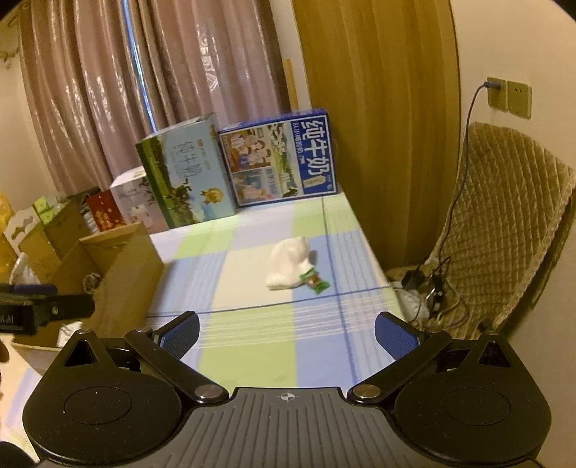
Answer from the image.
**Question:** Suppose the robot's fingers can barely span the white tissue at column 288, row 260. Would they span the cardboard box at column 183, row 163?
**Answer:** No.

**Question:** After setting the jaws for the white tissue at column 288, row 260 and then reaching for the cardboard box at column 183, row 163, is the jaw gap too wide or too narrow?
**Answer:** Too narrow.

